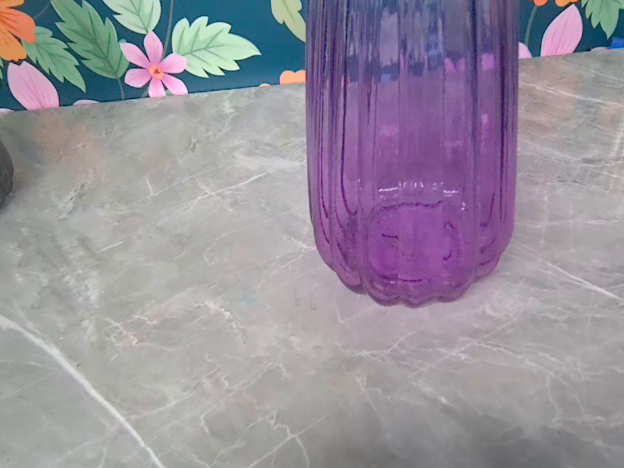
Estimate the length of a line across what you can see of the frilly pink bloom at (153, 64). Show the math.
Physical size ≈ 4.9 cm
Edge pixels: (133, 67), (186, 61)
Apparent size = √((186 − 133)² + (67 − 61)²) = 53 px
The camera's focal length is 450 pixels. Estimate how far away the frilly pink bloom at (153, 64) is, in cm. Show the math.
Distance from the camera = focal length × physical size ÷ apparent size = 450 × 4.9 ÷ 53 = 41.6 cm
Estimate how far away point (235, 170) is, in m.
0.33
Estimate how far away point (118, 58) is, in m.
0.40
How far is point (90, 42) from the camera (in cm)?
38.9
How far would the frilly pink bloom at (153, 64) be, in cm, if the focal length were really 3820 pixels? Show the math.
Distance from the camera = focal length × physical size ÷ apparent size = 3820 × 4.9 ÷ 53 = 353.2 cm
